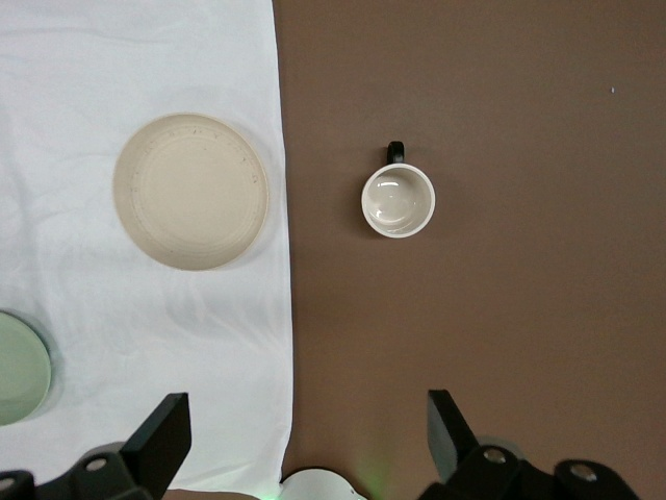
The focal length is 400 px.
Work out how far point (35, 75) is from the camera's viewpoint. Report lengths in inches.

22.9

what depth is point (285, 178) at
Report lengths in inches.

23.6

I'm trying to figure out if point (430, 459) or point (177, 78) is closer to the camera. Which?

point (177, 78)

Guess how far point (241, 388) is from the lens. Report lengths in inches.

26.0

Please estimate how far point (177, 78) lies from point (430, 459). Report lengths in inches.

28.6

